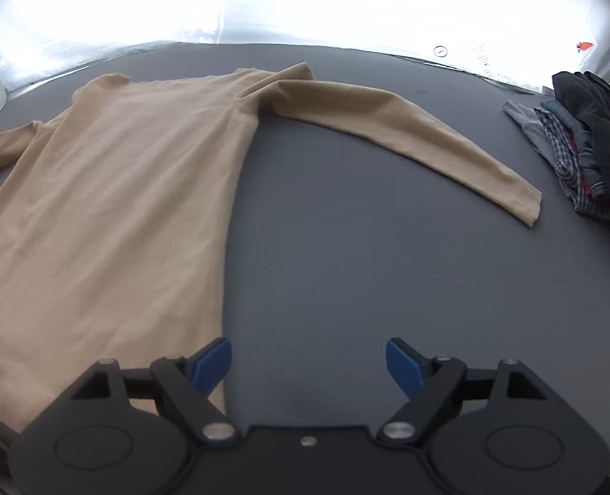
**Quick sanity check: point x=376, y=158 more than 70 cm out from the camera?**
No.

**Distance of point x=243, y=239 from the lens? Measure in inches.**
9.3 in.

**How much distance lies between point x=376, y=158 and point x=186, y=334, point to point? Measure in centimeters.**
Roughly 24.8 cm.

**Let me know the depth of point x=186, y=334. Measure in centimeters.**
Roughly 18.1 cm.

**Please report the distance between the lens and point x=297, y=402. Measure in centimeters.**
Looks like 16.7 cm.

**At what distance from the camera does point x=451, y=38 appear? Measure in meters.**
That's 0.455 m.

